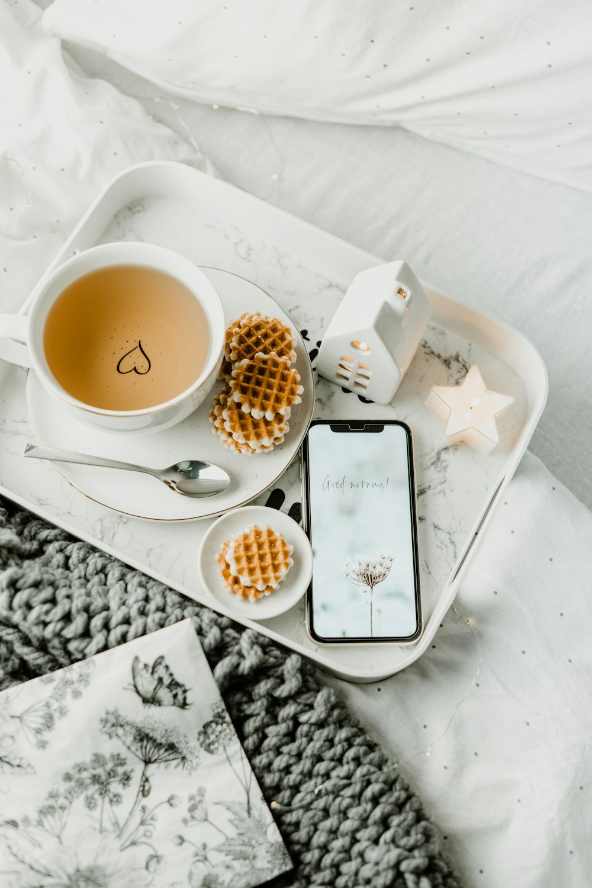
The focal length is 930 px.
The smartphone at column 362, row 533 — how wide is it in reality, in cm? Approximately 6.9 cm.
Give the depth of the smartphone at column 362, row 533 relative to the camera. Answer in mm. Roughly 604 mm.
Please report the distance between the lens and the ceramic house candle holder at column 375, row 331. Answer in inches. I'd estimate 22.4 in.
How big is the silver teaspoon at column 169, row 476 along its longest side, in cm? 13.2 cm, roughly.
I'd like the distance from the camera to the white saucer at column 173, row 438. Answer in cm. Its depth is about 60.5 cm.
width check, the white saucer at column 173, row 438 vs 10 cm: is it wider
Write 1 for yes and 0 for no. 1
